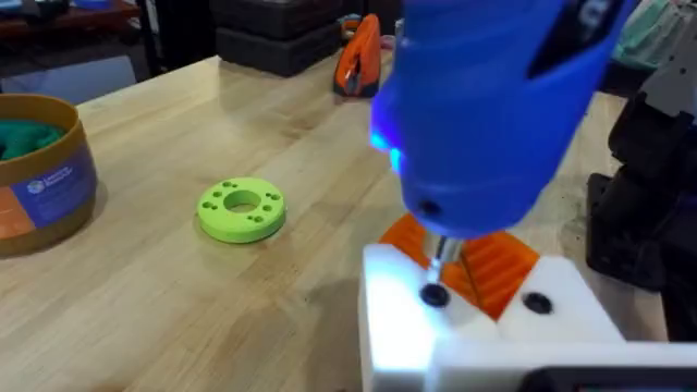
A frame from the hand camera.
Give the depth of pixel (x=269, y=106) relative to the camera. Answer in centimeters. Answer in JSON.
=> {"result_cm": 63.9}
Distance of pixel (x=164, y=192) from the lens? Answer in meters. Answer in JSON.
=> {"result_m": 0.445}
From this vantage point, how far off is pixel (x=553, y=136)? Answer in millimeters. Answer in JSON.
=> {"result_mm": 85}
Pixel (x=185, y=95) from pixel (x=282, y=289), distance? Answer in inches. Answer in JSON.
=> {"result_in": 17.0}
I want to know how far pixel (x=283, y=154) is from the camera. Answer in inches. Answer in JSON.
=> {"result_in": 20.9}
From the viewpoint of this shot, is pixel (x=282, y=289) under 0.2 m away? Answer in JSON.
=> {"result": false}
